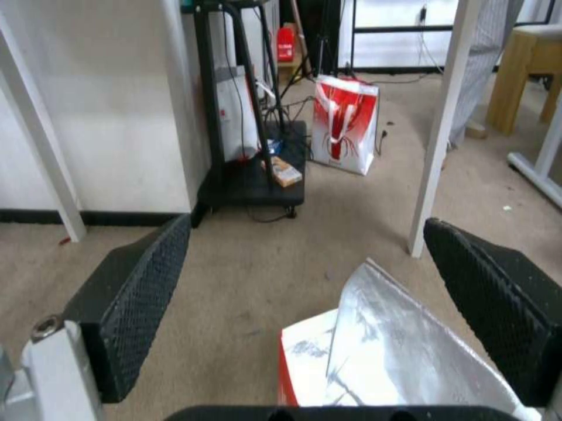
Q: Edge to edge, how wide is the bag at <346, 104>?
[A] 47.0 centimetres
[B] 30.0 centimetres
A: B
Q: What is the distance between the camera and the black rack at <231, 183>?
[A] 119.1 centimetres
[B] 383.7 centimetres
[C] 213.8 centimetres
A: A
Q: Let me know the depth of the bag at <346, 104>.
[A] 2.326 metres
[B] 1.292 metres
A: B
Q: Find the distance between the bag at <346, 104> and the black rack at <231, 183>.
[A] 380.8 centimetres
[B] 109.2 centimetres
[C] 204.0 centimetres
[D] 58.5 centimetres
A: D
